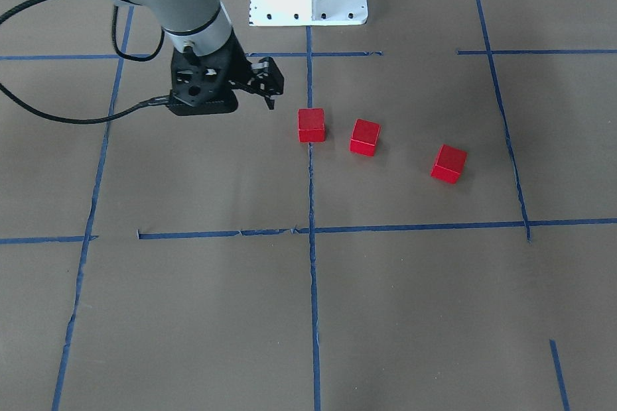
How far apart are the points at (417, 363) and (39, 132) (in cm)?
82.3
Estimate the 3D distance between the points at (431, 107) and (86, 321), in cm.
74.6
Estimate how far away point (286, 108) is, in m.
0.934
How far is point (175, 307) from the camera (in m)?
0.775
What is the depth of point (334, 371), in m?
0.740
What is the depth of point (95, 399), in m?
0.707
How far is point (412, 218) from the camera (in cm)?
85.1
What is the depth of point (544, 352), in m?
0.760
